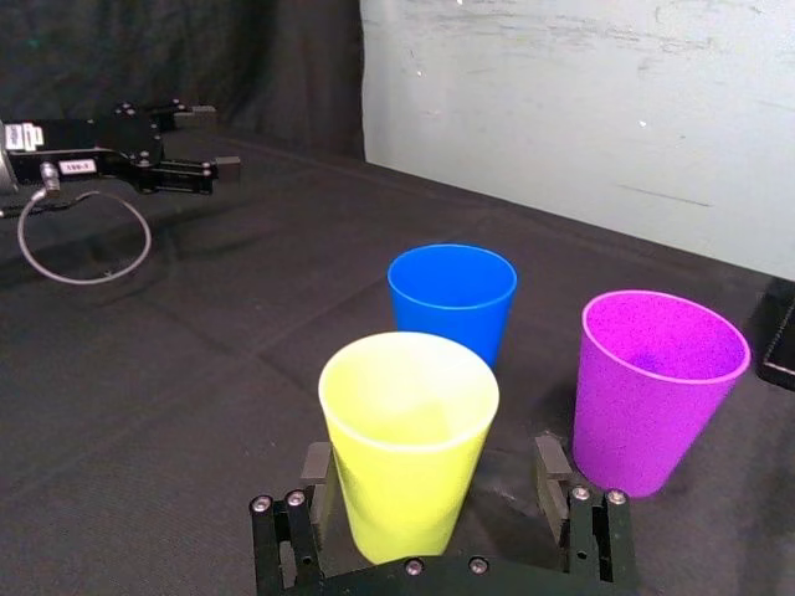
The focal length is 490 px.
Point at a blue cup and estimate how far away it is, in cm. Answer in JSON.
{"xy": [454, 291], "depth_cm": 28.0}
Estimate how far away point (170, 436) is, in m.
0.26
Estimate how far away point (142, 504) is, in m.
0.23
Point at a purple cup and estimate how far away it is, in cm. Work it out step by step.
Position in the image: (663, 359)
Edge pixels: (577, 462), (691, 302)
Size in pixels = sqrt((691 - 577)^2 + (462 - 302)^2) = 196 px
Physical size: about 9.1 cm
Depth = focal length * physical size / size in pixels = 490 * 9.1 / 196 = 22.8 cm
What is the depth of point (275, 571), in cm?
13.5
